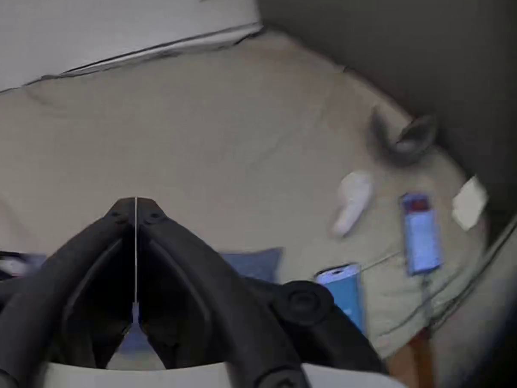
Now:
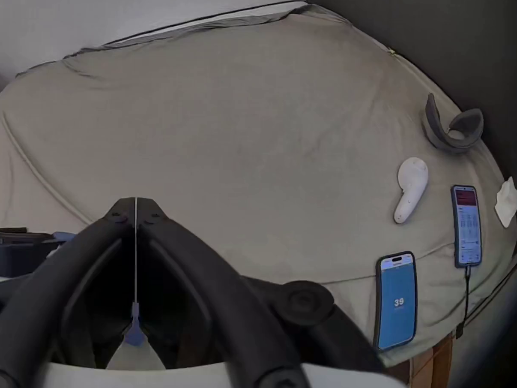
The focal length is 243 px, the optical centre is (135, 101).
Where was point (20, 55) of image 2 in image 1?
out of view
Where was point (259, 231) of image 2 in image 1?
hidden
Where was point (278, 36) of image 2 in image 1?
[230, 60]
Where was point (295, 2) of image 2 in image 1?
[251, 27]
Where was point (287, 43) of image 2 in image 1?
[239, 67]
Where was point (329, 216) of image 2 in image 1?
[275, 228]
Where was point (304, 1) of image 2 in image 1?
[259, 26]
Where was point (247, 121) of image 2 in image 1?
[195, 143]
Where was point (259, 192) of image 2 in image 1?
[205, 209]
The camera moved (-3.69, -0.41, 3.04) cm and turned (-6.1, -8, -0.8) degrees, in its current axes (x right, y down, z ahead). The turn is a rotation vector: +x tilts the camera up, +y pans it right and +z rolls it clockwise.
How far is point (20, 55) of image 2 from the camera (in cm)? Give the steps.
Match in image 1: out of view, so can't triangulate
Depth ≈ 166.0 cm
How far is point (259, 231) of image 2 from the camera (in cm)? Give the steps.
Match in image 1: hidden, so can't triangulate
Depth ≈ 32.2 cm
